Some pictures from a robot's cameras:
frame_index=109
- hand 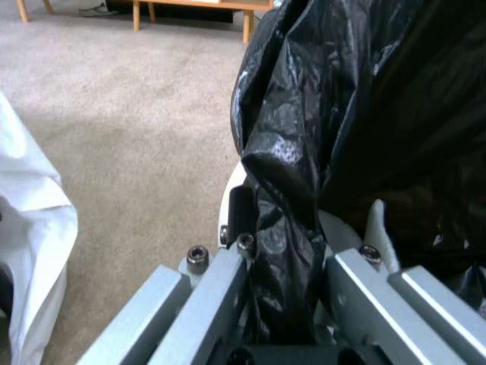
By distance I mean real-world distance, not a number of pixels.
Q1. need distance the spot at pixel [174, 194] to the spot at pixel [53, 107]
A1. 62 centimeters

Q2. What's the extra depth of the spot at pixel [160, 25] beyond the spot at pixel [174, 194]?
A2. 93 centimeters

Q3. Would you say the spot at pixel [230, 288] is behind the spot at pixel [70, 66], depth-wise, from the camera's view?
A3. no

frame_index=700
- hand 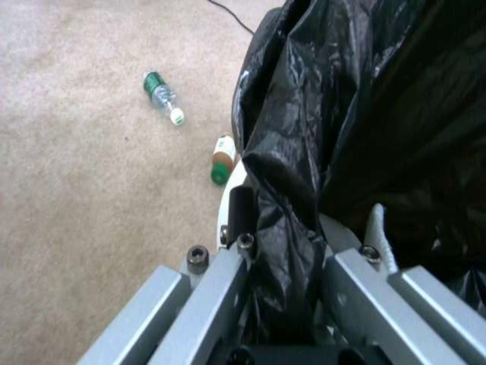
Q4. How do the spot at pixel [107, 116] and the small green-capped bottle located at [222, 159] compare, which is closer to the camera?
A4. the small green-capped bottle located at [222, 159]

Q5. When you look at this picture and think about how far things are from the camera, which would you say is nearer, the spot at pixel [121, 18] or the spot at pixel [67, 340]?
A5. the spot at pixel [67, 340]

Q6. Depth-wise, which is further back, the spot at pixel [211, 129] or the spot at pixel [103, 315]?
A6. the spot at pixel [211, 129]

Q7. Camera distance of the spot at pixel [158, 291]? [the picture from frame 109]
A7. 8 centimeters

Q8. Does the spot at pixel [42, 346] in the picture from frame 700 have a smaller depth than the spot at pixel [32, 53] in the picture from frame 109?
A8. yes

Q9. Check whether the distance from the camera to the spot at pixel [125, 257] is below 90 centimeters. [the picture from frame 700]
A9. yes

